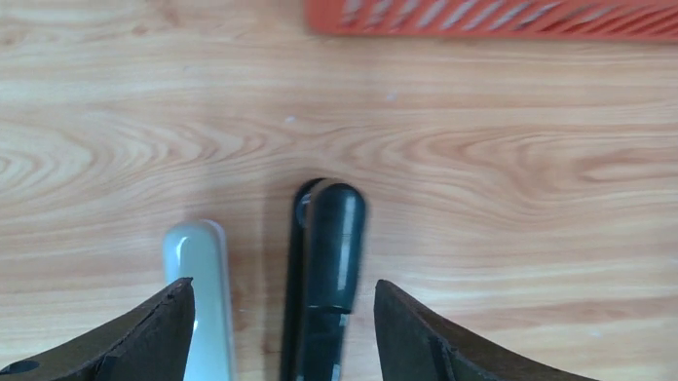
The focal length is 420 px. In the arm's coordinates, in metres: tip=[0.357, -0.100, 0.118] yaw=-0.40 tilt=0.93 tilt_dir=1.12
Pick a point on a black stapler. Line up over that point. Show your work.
Black stapler: at (329, 204)
Spot straight below the gripper: (270, 272)
Error right in the picture ~ 0.024 m
Error up in the picture ~ 0.035 m
Picture right, in the arm's axes = (cos(yaw), sin(yaw)) = (cos(-0.40), sin(-0.40)) = (0.921, -0.389)
Picture up, in the arm's axes = (-sin(yaw), cos(yaw)) = (0.389, 0.921)
Move = error right * picture right + error up * picture up = 0.024 * (0.921, -0.389) + 0.035 * (0.389, 0.921) = (0.036, 0.023) m
New position = tip + move = (0.357, -0.100) + (0.036, 0.023) = (0.393, -0.077) m
Length of the move = sqrt(0.036**2 + 0.023**2) = 0.043 m
Lined up before moving (within 0.02 m)? 0.043 >= 0.02, so no
